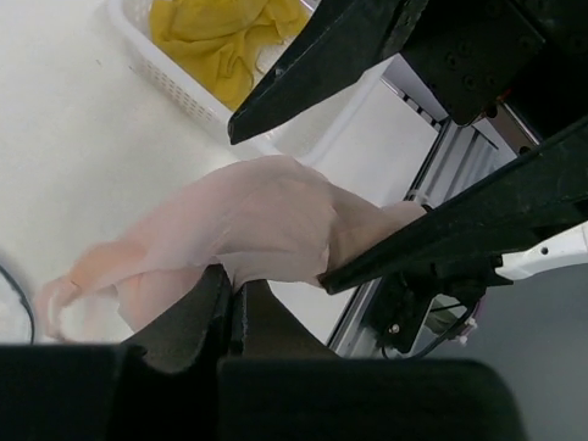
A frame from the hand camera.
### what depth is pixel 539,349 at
Approximately 0.70 meters.

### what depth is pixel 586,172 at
Approximately 0.11 meters.

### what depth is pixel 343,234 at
Approximately 0.15 meters.

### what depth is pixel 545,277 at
Approximately 0.75 meters.

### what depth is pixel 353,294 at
Approximately 0.59 meters.

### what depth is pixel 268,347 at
Approximately 0.08 meters.

